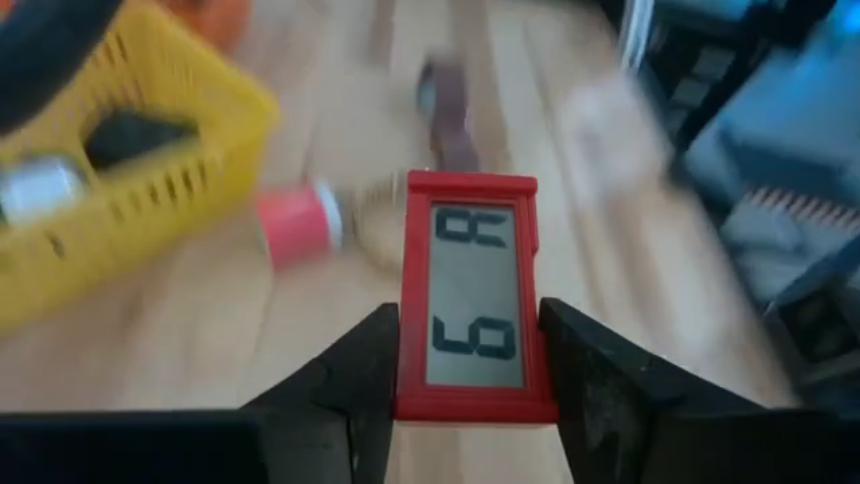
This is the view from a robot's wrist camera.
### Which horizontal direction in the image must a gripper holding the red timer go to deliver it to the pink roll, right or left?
Left

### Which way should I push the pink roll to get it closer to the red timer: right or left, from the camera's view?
Right

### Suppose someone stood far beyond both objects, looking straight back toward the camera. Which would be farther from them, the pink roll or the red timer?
The red timer

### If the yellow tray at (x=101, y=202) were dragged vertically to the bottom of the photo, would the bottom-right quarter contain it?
No

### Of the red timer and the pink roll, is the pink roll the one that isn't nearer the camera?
Yes

